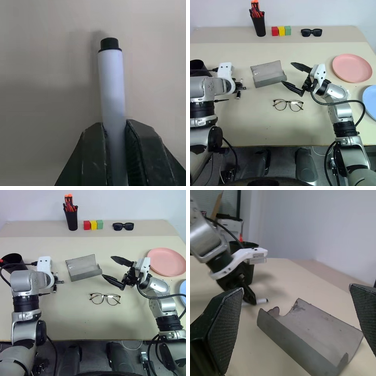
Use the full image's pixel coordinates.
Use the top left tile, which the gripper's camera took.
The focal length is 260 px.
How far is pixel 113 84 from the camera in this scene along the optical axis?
97 mm

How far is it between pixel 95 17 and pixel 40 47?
0.03 m

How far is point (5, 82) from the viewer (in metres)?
0.10

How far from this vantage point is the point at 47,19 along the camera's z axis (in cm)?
11.1

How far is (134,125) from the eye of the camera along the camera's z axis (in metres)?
0.09

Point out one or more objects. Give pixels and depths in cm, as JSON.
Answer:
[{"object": "white marker", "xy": [111, 99], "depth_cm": 9.6}]

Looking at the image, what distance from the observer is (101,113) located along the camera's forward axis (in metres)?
0.10

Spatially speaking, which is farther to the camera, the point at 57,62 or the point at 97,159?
the point at 57,62

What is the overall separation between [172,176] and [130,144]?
21mm

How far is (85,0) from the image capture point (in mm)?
114

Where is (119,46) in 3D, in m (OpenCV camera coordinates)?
(0.011, -0.020, 0.111)

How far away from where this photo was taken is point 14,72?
10.4cm

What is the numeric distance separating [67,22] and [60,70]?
0.02 metres

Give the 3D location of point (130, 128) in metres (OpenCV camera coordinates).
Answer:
(0.013, 0.012, 0.088)

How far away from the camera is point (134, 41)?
0.11 m

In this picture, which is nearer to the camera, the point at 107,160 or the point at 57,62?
the point at 107,160

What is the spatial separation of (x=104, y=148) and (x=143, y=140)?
12 mm
